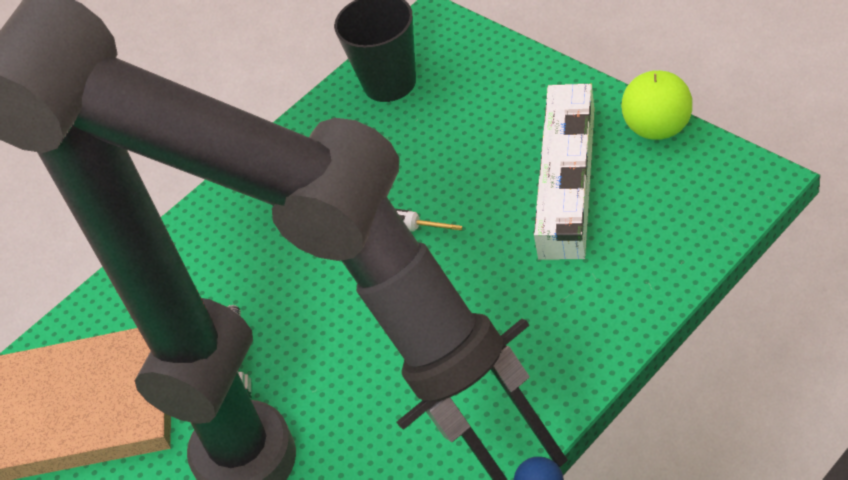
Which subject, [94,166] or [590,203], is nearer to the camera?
[94,166]

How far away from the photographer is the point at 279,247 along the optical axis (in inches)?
56.10

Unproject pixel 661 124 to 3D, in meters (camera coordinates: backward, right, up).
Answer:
(-1.389, 0.235, 0.114)

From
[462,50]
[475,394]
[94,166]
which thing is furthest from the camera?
[462,50]

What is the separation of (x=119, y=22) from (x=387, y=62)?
159.5 centimetres

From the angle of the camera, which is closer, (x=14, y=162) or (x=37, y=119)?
(x=37, y=119)

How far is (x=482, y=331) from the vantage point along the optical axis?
104.4 centimetres

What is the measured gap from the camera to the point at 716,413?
2087 mm

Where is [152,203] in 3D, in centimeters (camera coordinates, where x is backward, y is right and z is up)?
(-100.9, -19.5, 2.6)

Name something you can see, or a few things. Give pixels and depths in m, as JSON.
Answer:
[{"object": "cup", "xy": [386, 60], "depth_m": 1.478}]

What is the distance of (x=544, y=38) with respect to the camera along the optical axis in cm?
267.9

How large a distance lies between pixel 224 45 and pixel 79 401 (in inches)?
63.45

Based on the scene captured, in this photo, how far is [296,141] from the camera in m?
0.98

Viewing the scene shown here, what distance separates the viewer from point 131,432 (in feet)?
4.20

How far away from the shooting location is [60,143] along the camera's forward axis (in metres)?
0.90

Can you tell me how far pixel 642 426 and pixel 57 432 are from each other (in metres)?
1.04

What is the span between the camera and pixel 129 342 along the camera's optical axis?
1349 mm

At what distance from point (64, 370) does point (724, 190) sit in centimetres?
65.9
